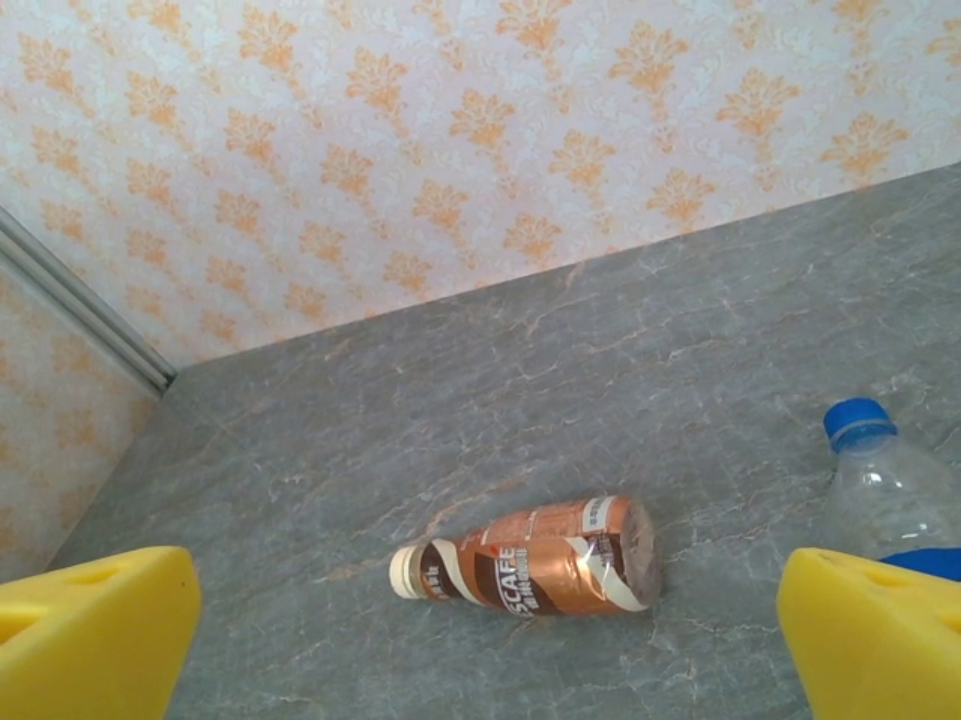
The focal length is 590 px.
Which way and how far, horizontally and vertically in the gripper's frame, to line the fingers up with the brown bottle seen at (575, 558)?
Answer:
right by 44 mm; down by 148 mm
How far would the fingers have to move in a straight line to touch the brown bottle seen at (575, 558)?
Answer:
~216 mm
